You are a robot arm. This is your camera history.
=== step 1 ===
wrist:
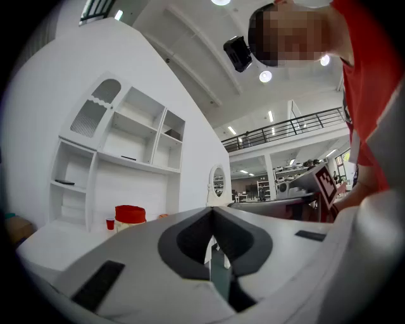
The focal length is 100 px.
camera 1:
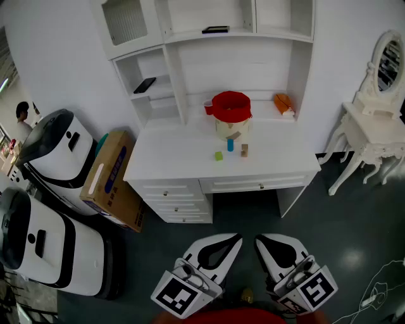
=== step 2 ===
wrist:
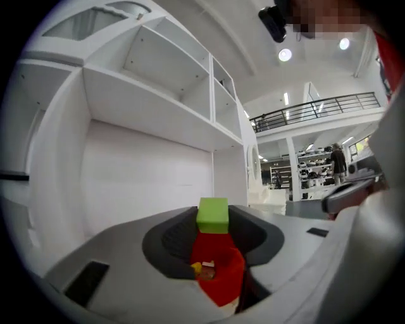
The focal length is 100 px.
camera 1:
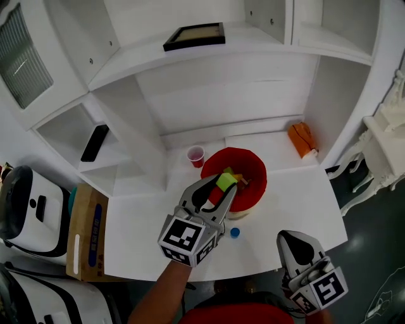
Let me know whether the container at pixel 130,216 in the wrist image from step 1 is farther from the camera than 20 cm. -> Yes.
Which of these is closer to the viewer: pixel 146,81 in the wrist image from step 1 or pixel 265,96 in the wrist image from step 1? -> Pixel 146,81 in the wrist image from step 1.
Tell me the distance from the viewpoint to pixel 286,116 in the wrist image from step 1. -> About 343.7 cm.
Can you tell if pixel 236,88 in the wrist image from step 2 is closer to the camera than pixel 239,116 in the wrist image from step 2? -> No.
